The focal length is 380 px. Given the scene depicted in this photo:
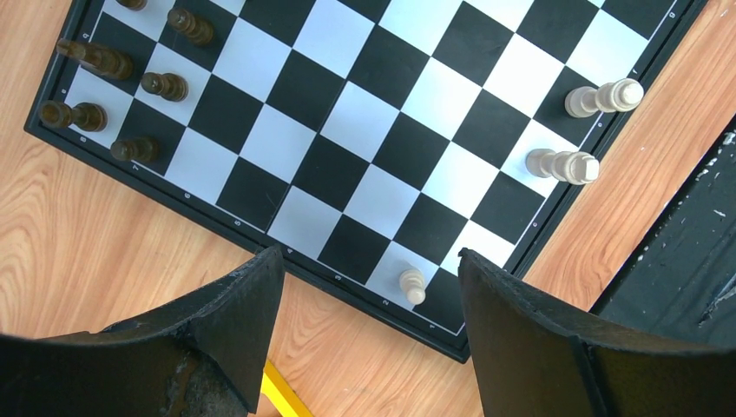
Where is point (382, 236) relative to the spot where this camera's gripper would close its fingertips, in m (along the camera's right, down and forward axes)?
(0.006, -0.002, 0.089)

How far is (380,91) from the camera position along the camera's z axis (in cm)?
22.2

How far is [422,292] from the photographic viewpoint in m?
0.219

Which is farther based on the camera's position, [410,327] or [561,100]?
[410,327]

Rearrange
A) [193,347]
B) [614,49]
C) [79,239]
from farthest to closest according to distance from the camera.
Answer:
[79,239], [614,49], [193,347]

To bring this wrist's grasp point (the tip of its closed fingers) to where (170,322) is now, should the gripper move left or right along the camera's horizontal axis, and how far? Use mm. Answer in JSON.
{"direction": "left", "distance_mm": 40}

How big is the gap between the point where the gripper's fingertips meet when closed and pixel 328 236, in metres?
0.093

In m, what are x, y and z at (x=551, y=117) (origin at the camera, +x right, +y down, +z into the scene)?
(0.106, -0.057, 0.225)

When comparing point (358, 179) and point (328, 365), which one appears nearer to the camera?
point (358, 179)

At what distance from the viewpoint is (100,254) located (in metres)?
0.263

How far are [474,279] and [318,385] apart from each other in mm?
202

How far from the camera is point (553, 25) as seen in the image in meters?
0.215

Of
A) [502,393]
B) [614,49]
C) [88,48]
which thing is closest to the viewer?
[502,393]

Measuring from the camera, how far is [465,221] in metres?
0.236

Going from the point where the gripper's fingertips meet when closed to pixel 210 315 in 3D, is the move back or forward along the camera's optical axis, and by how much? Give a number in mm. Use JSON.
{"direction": "back", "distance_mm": 68}

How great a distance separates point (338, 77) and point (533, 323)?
0.182 meters

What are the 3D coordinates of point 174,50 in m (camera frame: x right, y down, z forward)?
(-0.118, -0.095, 0.218)

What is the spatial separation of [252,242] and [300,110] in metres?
0.088

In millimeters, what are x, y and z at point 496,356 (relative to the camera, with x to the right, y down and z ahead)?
(34, 41, 105)

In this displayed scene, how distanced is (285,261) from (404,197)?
0.279ft

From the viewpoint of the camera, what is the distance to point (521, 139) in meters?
0.227

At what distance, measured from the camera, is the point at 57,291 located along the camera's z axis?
0.878 feet

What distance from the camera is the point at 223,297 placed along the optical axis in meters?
0.093

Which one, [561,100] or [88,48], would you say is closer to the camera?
[88,48]

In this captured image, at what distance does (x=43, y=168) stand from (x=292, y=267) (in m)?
0.184

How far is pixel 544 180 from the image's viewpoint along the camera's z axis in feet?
0.760

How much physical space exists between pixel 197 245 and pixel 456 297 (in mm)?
181
